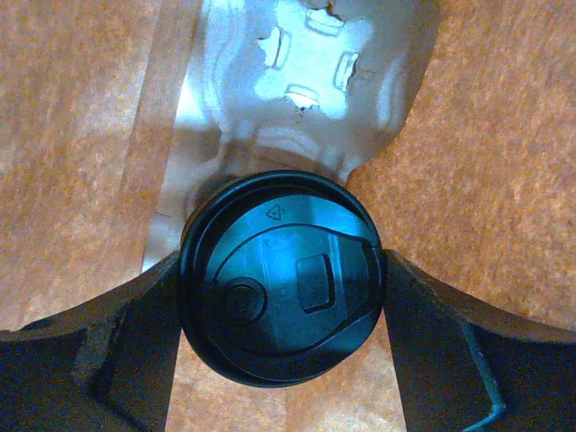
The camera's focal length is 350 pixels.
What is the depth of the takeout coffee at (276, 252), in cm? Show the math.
Real size: about 8.1 cm
Edges: (267, 172), (293, 384)
Size in pixels = sqrt((293 - 267)^2 + (384 - 172)^2) = 214 px
Distance = focal length * real size / size in pixels = 350 * 8.1 / 214 = 13.2 cm
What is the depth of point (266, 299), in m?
0.126
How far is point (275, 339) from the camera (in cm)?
12.6
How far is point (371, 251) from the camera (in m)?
0.140
